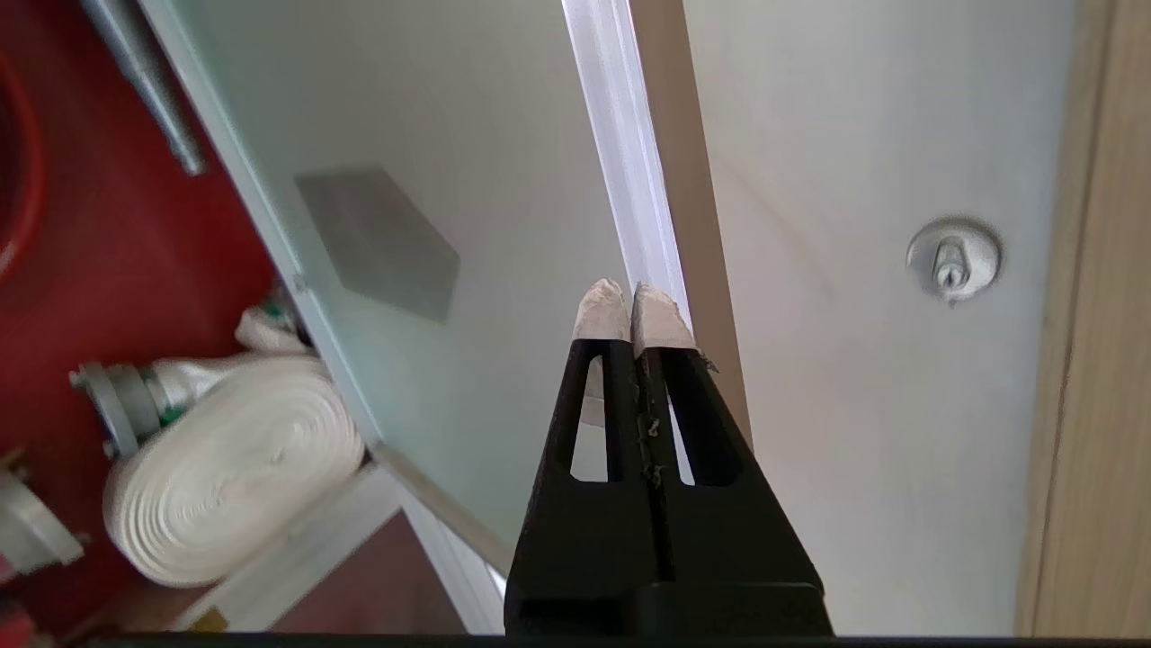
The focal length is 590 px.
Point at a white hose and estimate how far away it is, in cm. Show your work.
Pixel: (209, 491)
Endpoints: (187, 414), (280, 532)
Size in pixels = sqrt((280 - 187)^2 + (532 - 414)^2) = 150 px
True size: about 17.0 cm
Distance from the camera = focal length * true size / size in pixels = 590 * 17.0 / 150 = 66.9 cm
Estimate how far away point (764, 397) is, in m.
0.53
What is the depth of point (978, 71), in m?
0.34
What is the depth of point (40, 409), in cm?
60.3
